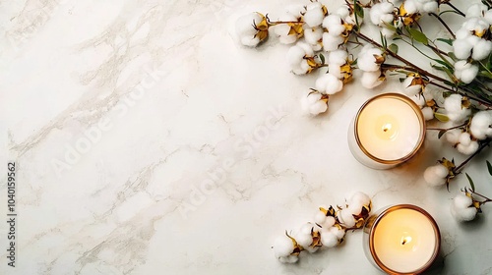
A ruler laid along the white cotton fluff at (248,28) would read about 0.04 meters.
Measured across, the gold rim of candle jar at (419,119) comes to 0.08 meters.
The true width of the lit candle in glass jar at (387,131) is 0.08 meters.
